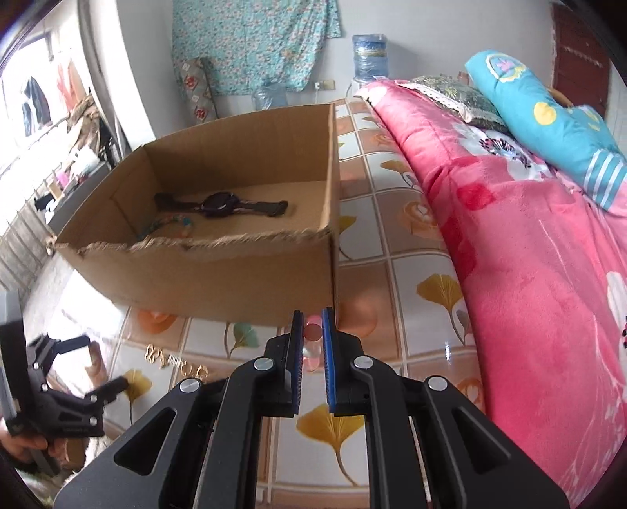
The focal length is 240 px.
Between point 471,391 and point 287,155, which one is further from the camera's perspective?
point 287,155

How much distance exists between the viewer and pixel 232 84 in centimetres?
150.4

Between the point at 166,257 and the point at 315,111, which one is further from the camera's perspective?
the point at 315,111

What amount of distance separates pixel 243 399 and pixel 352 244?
203mm

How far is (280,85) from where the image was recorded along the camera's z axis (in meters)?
1.502

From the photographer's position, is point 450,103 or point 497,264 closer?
point 497,264

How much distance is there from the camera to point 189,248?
119 mm

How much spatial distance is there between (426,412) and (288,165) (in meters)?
0.314

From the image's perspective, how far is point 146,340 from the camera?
198 mm

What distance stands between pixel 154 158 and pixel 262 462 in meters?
0.415

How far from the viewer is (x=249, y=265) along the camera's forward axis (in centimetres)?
12.7

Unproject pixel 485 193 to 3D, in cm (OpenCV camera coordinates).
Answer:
(20.4, -7.6, 22.0)

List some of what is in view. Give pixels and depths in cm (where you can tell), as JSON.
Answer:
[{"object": "pink bead bracelet", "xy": [312, 332]}, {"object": "dark watch", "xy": [221, 204], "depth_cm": 29.6}, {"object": "pink blanket", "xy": [529, 255]}, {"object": "cardboard box", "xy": [220, 274], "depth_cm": 13.7}, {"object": "blue pillow", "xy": [549, 118]}, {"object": "beaded strand", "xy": [169, 227]}]

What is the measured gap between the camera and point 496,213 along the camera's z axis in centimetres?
20.0

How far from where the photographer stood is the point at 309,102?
1.674 m

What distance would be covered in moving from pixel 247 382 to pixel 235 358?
0.428 ft

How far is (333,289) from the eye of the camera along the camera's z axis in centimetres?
14.1

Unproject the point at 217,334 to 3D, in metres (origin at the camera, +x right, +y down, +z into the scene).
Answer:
(-0.085, 0.069, 0.199)
